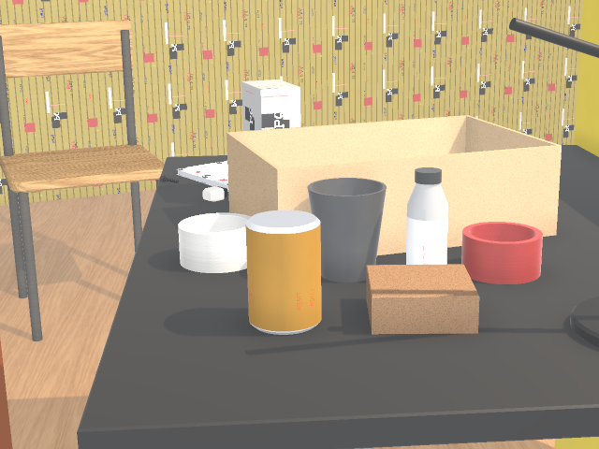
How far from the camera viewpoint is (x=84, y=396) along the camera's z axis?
2316 millimetres

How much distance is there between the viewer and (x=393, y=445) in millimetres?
773

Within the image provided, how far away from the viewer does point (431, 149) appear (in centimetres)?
144.0

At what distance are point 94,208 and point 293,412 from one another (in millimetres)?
3418

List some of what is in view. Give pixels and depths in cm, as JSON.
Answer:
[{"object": "plug", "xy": [214, 194], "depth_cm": 143.6}]

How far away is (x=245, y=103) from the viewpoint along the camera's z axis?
1.420 m

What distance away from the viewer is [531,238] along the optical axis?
41.90 inches

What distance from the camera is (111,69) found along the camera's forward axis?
9.612ft

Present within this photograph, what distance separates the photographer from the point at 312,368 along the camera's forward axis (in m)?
0.855

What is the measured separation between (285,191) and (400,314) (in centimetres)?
25.7

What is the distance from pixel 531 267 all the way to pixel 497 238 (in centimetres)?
7.9

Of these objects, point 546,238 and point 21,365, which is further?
point 21,365

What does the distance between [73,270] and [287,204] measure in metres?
2.274

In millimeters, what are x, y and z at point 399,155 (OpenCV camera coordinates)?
(151, -104, 1427)

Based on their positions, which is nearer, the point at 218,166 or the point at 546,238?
the point at 546,238

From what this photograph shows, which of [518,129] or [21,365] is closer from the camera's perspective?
[21,365]

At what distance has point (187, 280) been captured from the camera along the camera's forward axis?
1094 millimetres

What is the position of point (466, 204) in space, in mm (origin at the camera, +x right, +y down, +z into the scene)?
(211, -25, 1191)
